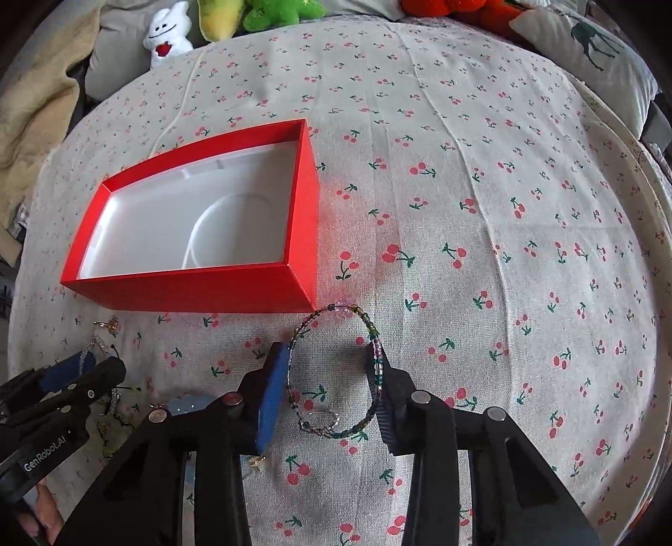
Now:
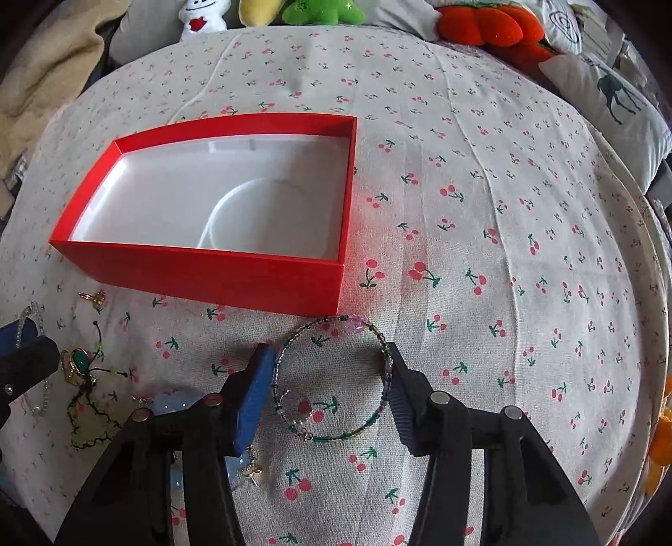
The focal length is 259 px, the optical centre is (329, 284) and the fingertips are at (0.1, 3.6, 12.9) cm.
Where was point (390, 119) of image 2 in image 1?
[356, 108]
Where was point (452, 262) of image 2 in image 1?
[427, 239]
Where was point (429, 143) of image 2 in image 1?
[396, 124]
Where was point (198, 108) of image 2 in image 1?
[175, 135]
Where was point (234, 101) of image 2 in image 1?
[206, 121]
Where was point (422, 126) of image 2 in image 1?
[389, 108]
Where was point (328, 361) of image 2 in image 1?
[311, 351]
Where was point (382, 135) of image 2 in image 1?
[346, 127]
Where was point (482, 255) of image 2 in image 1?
[460, 227]
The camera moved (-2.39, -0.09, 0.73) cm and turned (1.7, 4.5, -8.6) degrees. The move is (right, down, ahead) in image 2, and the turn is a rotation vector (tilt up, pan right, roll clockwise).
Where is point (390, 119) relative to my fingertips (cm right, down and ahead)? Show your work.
Same point in image 1: (356, 108)
Lens distortion: too large to triangulate
Depth ≈ 19.8 cm
Right of the camera ≈ 5.7 cm
Down from the camera ≈ -15.2 cm
From the fingertips = (right, down, depth) - fingertips = (5.7, -15.2, 19.8) - (0.1, 3.6, 12.9) = (5.6, -18.8, 6.9) cm
Between the fingers? no
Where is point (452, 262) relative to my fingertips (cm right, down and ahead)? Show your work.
Same point in image 1: (427, 239)
Lens distortion: too large to triangulate
Depth ≈ 14.1 cm
Right of the camera ≈ 7.3 cm
Down from the camera ≈ -1.3 cm
From the fingertips = (right, down, depth) - fingertips = (7.3, -1.3, 14.1) - (0.1, 3.6, 12.9) = (7.2, -4.9, 1.2) cm
Between the fingers? no
